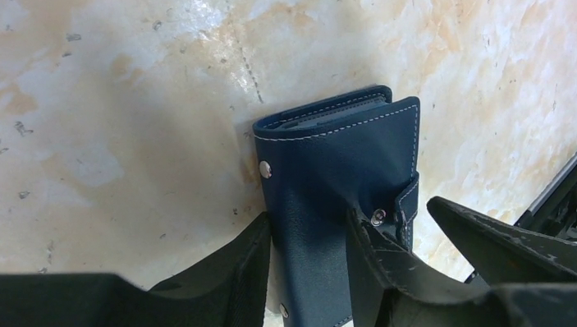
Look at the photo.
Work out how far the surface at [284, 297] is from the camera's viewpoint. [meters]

That's 0.156 meters.

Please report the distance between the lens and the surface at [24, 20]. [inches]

The surface at [24, 20] sits about 3.7 inches away.

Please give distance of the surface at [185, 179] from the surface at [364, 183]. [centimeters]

Somewhere around 7.2 centimeters.

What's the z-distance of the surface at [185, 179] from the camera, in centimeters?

12.9 centimeters, roughly.

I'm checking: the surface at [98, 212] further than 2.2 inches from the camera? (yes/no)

Yes.

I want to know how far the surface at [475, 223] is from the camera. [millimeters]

Approximately 132 millimeters.

